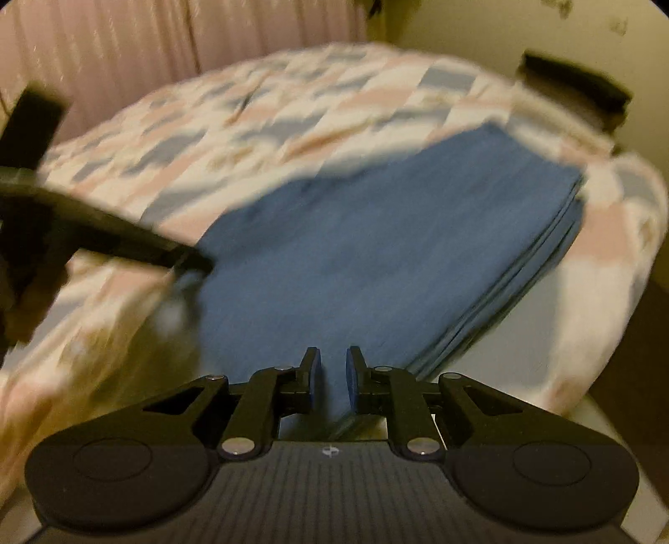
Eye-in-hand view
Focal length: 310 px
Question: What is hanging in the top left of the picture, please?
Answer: A pale pink curtain

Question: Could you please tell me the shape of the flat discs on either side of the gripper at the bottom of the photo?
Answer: They are round.

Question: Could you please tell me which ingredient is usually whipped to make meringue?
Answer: Egg whites

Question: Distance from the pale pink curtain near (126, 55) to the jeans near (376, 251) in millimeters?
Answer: 1867 mm

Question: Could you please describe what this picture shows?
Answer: A robot gripper's view of a bed with a patterned cover and folded blue fabric on it, with another dark gripper reaching in from the left and a curtain behind.

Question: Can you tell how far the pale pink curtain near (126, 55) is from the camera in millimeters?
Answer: 1063 mm

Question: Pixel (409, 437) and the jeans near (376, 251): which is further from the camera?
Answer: the jeans near (376, 251)

